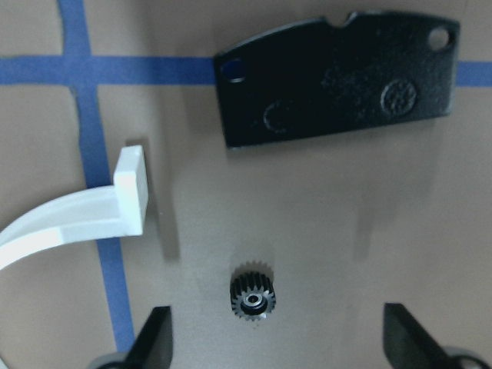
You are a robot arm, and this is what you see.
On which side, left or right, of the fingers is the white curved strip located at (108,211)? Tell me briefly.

Looks like left.

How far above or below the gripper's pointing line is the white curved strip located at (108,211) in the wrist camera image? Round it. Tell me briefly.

Around 2 inches up, I think.

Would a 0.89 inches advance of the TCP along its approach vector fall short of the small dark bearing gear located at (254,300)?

no

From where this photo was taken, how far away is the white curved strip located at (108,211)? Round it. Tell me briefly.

I'd say 5 inches.

